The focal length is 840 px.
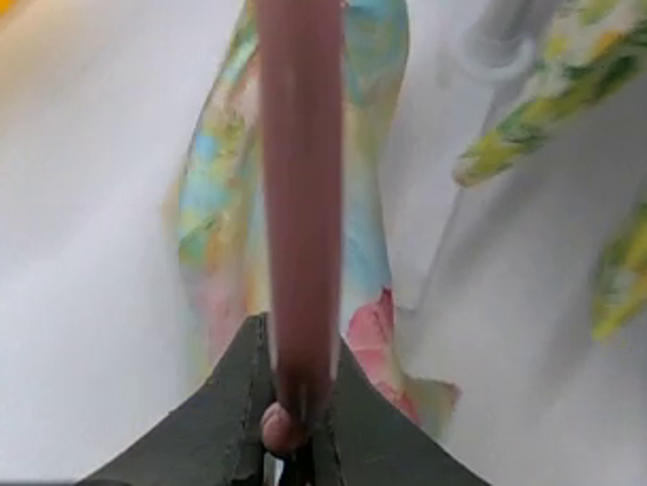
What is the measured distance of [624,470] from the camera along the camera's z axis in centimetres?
46.9

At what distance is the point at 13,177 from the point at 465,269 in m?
0.303

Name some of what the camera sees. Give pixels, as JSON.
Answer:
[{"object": "pink hanger", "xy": [292, 82]}]

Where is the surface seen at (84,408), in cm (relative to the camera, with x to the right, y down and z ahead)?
(-13.9, 9.6, 47.0)

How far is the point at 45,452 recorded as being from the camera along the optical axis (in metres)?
0.457

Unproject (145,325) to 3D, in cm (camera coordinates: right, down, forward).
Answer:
(-10.8, 5.0, 49.6)

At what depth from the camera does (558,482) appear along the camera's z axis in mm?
462

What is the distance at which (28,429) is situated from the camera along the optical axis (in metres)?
0.464

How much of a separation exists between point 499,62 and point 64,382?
1.129ft

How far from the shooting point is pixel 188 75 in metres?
0.581

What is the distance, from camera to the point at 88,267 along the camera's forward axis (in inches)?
20.21

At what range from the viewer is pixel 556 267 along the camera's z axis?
52.8 cm

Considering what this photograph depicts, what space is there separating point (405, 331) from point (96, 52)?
0.992ft

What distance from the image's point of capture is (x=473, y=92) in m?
0.567

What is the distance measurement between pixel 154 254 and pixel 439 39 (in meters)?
0.258
